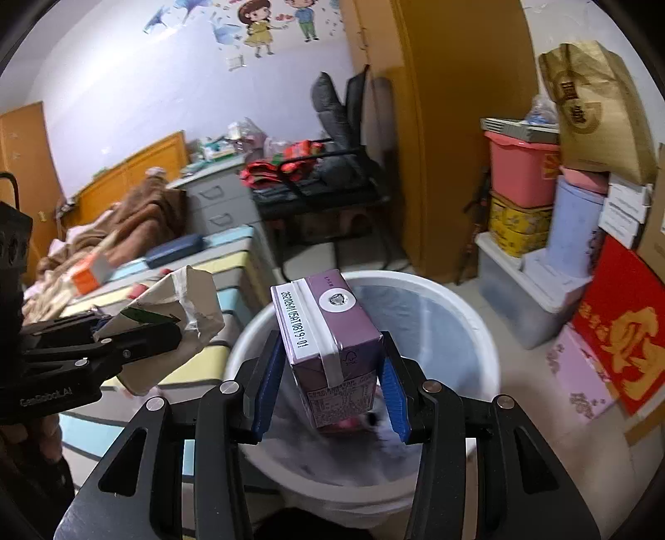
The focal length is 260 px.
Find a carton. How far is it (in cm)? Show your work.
Location: (328, 345)
Endpoints: (288, 363), (381, 335)
Apparent size = sqrt((381 - 288)^2 + (363 - 335)^2) = 97 px
Physical size: about 3.5 cm
Distance = focal length * physical size / apparent size = 260 * 3.5 / 97 = 9.4 cm
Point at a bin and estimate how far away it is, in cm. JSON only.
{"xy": [457, 299], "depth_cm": 22.9}
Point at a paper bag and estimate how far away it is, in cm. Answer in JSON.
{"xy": [183, 308], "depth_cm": 13.1}
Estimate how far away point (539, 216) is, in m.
0.555
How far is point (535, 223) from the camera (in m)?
0.568
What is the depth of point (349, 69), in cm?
109.3
